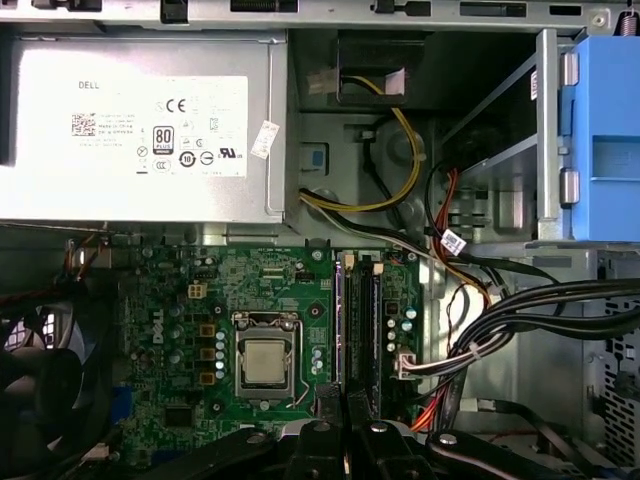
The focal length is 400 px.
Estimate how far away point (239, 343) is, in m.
0.30
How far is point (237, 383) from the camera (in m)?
0.30
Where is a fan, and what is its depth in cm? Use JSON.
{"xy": [56, 370], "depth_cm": 20.4}
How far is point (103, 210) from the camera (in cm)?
16.6
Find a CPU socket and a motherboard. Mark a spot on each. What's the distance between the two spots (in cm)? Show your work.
CPU socket: at (265, 334), depth ≈ 30.0 cm
Motherboard: at (232, 332), depth ≈ 30.3 cm
Difference across the image ≈ 2.6 cm
Depth difference = 30.3 - 30.0 = 0.3 cm
Total distance = sqrt(difference across the image^2 + depth difference^2) = sqrt(2.6^2 + 0.3^2) = 2.6 cm
